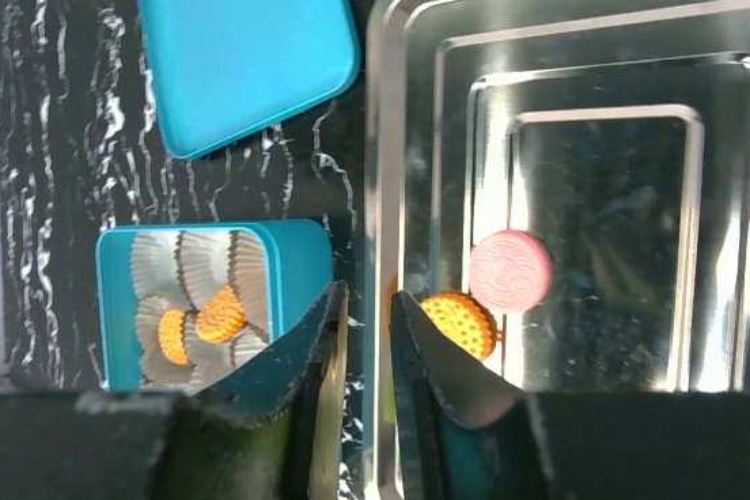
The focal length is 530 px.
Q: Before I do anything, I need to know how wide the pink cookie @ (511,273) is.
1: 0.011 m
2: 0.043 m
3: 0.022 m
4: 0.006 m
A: 2
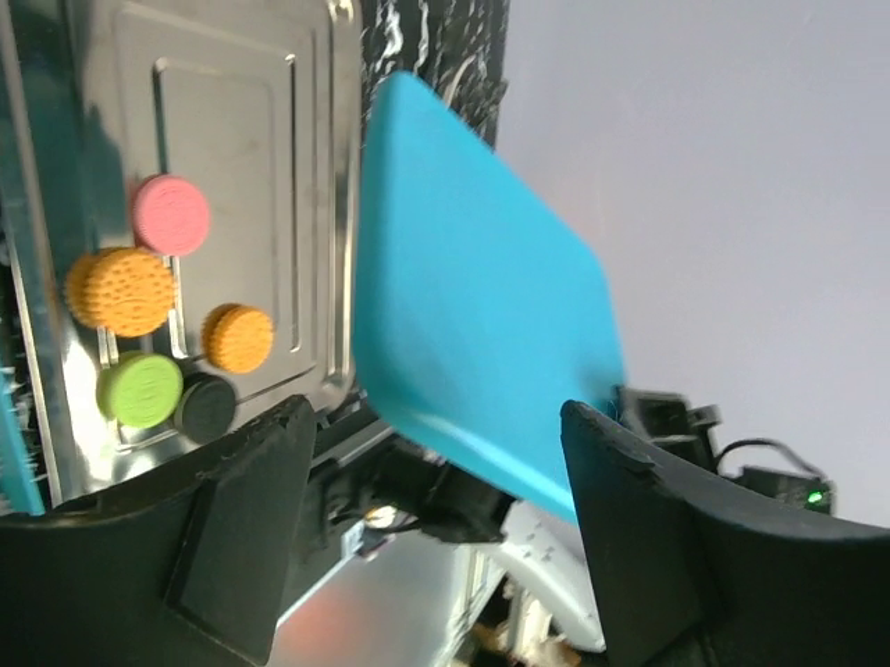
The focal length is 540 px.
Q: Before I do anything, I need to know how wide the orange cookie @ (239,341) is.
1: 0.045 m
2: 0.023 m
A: 1
